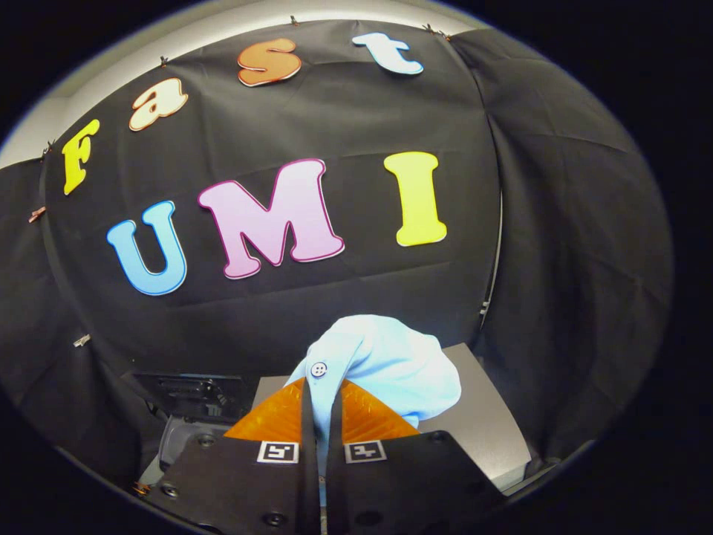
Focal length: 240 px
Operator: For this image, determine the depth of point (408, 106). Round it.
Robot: 55 cm
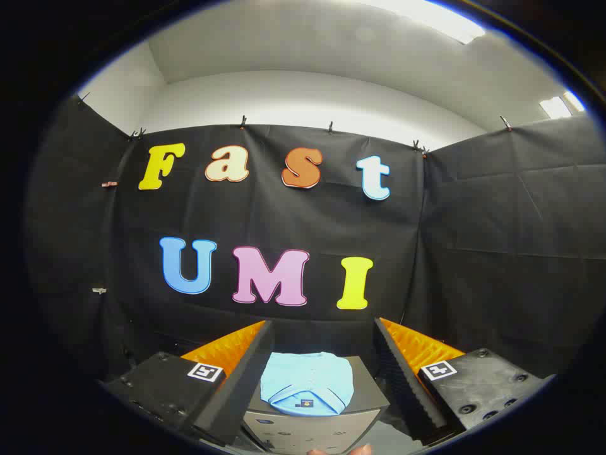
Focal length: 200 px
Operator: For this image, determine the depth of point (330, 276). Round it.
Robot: 92 cm
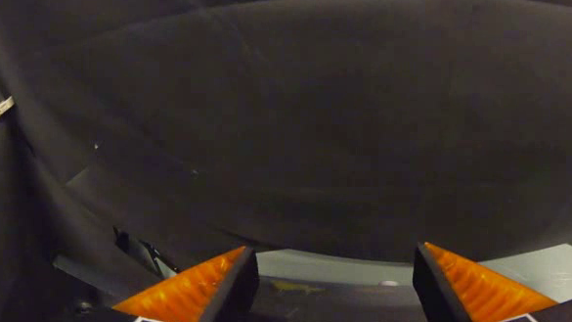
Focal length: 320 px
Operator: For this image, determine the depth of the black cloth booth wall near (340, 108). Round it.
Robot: 41 cm
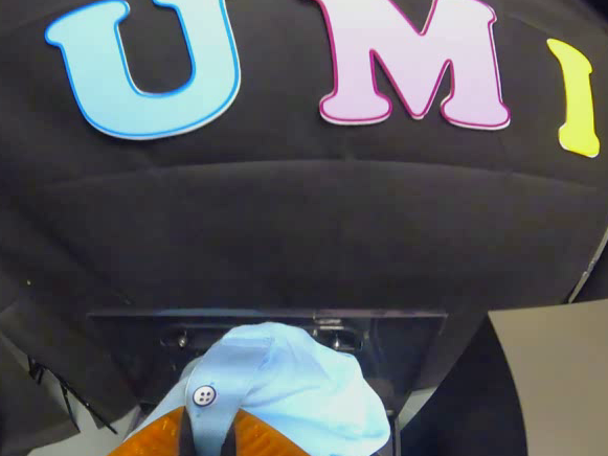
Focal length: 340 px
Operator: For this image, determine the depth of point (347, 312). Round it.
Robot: 32 cm
